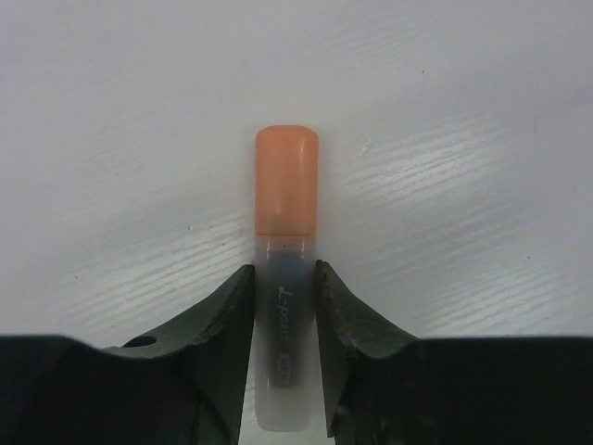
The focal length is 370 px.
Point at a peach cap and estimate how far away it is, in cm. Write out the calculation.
Position in the image: (287, 148)
Edges: (286, 235), (287, 125)
Apparent size = sqrt((287 - 286)^2 + (235 - 125)^2) = 110 px
Actual size: about 4.0 cm
Distance from the camera = focal length * actual size / apparent size = 370 * 4.0 / 110 = 13.5 cm
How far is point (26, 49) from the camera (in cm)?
14.9
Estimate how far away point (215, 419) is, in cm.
7.3
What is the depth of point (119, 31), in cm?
14.7
